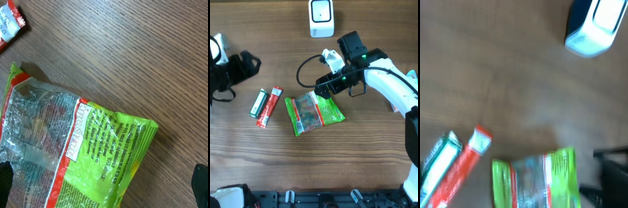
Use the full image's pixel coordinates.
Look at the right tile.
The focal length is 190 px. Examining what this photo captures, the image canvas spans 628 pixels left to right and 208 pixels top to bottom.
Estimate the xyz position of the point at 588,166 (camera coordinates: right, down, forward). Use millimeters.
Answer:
(143, 138, 425)

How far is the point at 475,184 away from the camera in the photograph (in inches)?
11.14

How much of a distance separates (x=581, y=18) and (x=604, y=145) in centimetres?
29.3

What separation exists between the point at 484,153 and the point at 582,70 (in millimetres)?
282

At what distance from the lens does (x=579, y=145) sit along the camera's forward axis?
1.350 ft

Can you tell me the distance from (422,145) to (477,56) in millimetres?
154

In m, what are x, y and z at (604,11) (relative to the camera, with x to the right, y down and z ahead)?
(0.148, -0.171, 0.356)

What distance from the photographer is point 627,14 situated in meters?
0.527

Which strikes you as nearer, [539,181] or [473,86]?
[473,86]

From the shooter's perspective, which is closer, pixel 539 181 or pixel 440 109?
pixel 440 109

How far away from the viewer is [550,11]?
38.1cm

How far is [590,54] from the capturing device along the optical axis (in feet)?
1.382

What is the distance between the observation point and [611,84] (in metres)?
0.484

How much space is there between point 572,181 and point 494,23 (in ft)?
1.072

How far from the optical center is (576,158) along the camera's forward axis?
40.4 cm

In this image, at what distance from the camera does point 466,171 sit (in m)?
0.267

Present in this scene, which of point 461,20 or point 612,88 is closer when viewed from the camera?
point 461,20
